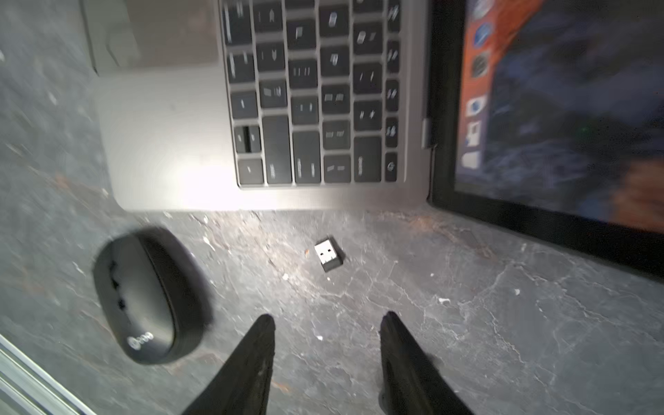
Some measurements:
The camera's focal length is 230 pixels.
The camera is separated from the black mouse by 16.1 centimetres.
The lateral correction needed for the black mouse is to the left.
